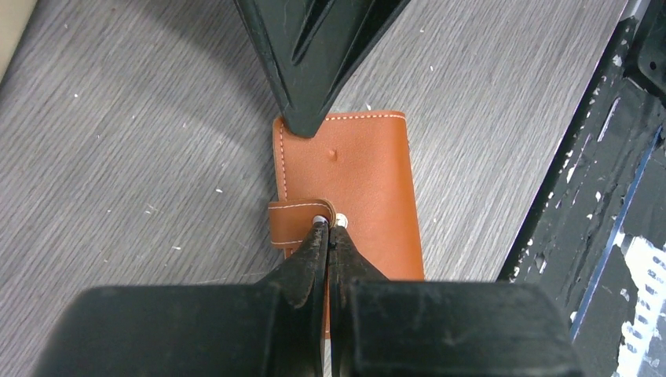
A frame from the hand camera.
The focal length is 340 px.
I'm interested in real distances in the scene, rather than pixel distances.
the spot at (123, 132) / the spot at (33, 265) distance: 7.2 centimetres
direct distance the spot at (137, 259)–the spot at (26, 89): 9.2 centimetres
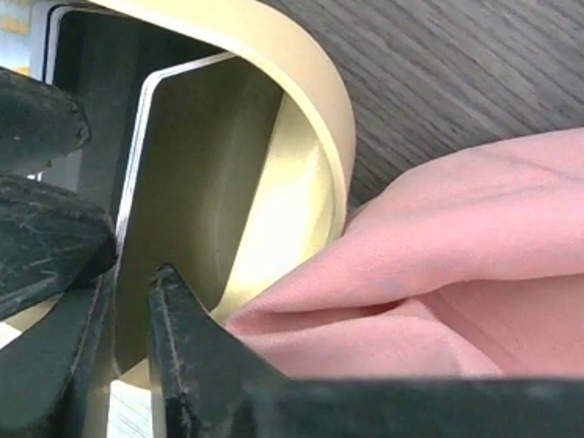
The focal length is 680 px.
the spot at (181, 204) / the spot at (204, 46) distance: 3.7 centimetres
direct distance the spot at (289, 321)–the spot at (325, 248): 1.8 centimetres
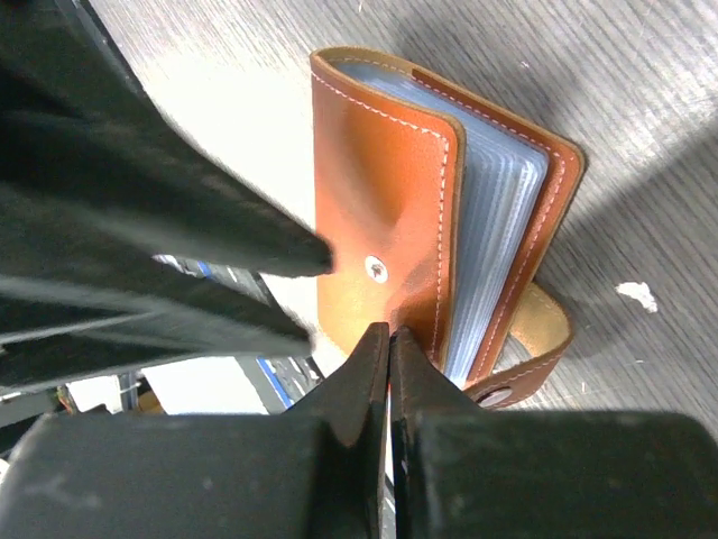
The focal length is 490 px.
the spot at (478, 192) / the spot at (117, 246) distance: 7.9 centimetres
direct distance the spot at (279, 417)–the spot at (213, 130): 25.3 centimetres
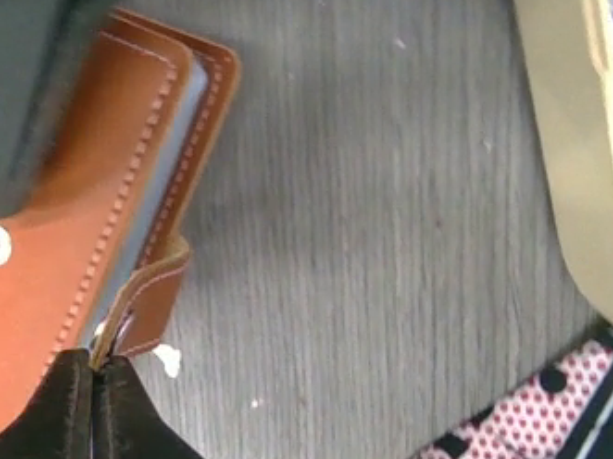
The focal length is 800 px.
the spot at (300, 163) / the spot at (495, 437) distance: 8.9 centimetres
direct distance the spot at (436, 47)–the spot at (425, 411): 9.5 centimetres
